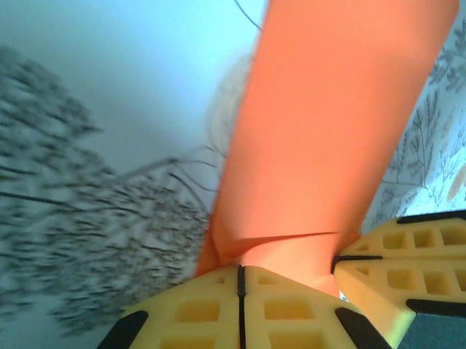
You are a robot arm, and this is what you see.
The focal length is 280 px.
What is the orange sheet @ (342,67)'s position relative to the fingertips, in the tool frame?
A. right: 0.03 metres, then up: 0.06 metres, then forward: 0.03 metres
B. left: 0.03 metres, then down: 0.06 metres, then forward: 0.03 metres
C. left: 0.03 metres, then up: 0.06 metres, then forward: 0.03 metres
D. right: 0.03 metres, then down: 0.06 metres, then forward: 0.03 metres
A. right: 0.03 metres, then up: 0.06 metres, then forward: 0.03 metres
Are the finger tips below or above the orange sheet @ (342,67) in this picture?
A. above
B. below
B. below
